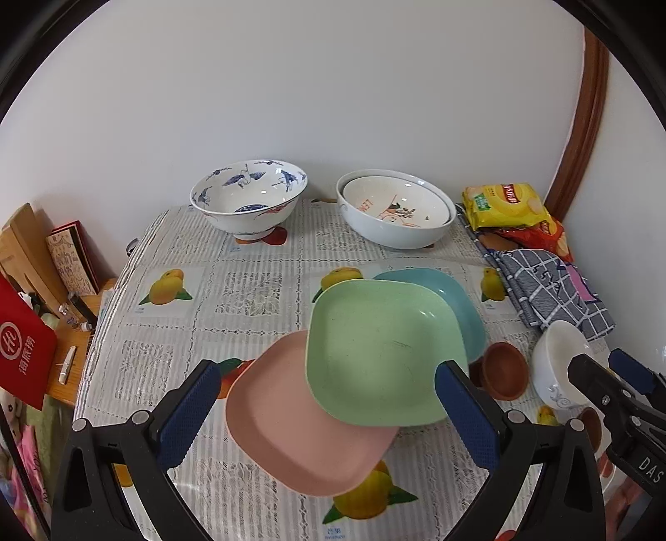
Of pixel [270, 311] and pixel [393, 423], which one is farther from the camera?
Answer:
Pixel [270, 311], by depth.
Of pixel [409, 208] and pixel [518, 338], which one is farther from the camera?
Answer:
Pixel [409, 208], by depth.
Of pixel [327, 449] and pixel [385, 150], which one is farther from the camera?
Answer:
Pixel [385, 150], by depth.
Compute the norm of the vector from pixel [460, 212] to pixel [327, 449]. No need to be exact.
Answer:
It's about 50 centimetres.
From the camera, how far is pixel [460, 212]? No need to be exact.
Answer:
Pixel [460, 212] sits about 48 centimetres away.
Measure the straight-line distance from pixel [518, 338] to pixel [270, 311]. No need to be exact.
Answer:
The distance is about 34 centimetres.
